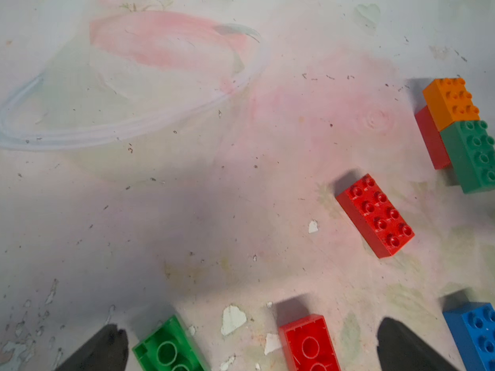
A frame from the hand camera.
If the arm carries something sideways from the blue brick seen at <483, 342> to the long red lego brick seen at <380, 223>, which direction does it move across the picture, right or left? Left.
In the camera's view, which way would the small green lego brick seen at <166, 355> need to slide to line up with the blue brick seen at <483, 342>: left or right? Right.
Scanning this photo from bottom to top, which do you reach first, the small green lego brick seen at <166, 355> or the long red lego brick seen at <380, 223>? The small green lego brick.
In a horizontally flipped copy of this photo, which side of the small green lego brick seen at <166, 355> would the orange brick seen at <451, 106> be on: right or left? Left.
